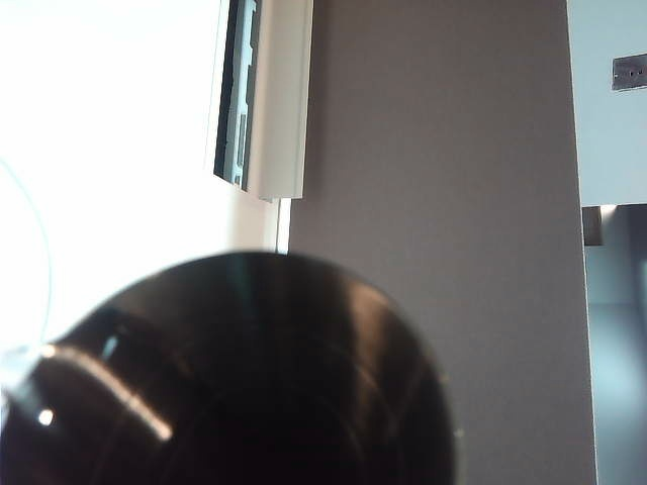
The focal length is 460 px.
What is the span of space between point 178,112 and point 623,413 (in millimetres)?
2952

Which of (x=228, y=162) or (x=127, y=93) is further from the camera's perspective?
(x=228, y=162)

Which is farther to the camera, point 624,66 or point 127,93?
point 624,66

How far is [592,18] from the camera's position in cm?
162.4

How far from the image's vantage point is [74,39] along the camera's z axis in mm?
324

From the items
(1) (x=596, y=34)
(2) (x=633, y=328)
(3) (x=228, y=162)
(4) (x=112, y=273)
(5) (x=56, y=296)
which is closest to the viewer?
(5) (x=56, y=296)

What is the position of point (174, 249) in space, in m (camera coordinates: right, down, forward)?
(-0.139, 0.007, 0.412)

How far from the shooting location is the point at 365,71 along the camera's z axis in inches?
22.35

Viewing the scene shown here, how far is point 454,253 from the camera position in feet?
1.582

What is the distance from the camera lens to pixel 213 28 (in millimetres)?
477

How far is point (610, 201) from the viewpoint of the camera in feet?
6.590

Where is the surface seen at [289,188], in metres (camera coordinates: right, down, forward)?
(-0.047, -0.062, 0.539)

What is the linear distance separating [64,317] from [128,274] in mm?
62

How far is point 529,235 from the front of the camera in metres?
0.456

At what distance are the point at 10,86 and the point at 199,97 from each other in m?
0.190

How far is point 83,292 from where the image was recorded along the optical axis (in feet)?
1.070

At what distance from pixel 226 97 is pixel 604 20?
167.1cm

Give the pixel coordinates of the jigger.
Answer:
[254, 384]
